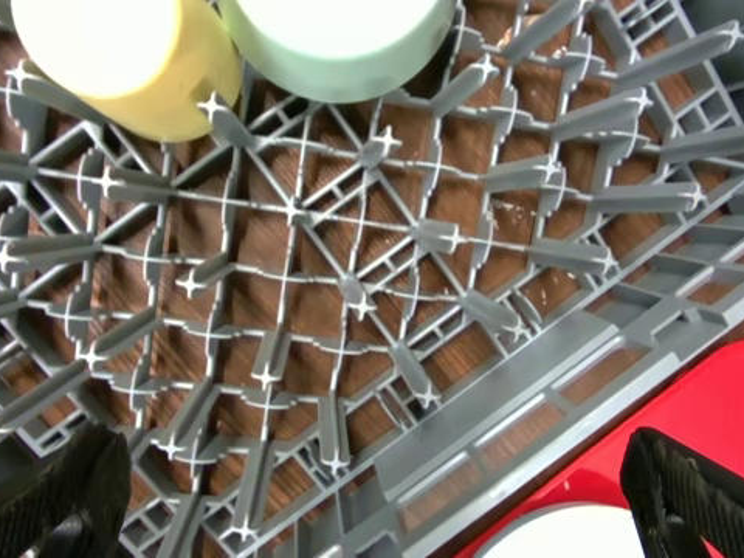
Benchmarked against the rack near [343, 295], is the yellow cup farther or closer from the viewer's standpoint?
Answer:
closer
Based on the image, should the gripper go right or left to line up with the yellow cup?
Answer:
left
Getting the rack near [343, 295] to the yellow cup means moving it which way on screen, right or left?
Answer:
left
